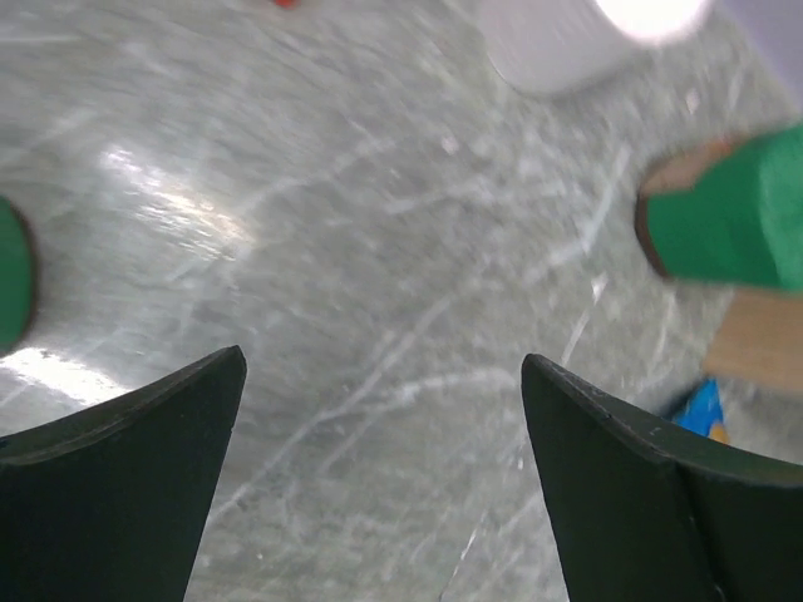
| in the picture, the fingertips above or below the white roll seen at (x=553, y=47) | below |
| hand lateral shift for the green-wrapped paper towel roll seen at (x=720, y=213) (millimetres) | right: 234 |
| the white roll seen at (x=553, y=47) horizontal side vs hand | right |
